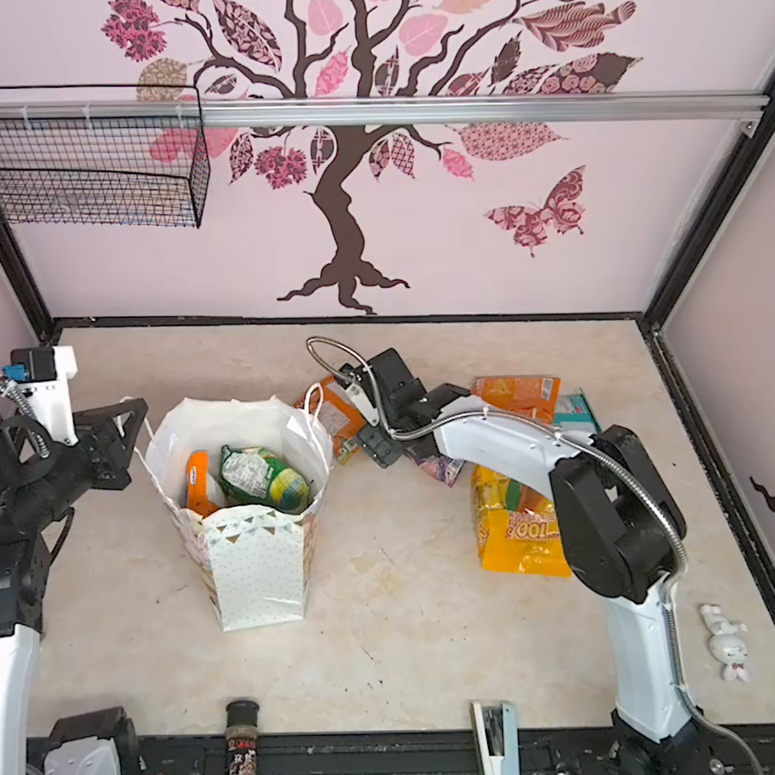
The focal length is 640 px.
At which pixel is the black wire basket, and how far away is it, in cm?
(27, 164), 97.4 cm
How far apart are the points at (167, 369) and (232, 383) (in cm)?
12.4
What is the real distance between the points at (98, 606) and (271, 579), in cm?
27.7
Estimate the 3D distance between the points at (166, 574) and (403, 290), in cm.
66.8
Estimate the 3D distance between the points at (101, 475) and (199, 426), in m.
0.235
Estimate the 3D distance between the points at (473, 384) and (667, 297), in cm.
42.9
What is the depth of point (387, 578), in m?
0.915
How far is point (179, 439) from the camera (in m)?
0.799
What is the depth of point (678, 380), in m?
1.211
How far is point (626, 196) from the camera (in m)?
1.112
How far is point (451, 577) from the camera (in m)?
0.916
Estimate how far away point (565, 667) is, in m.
0.843
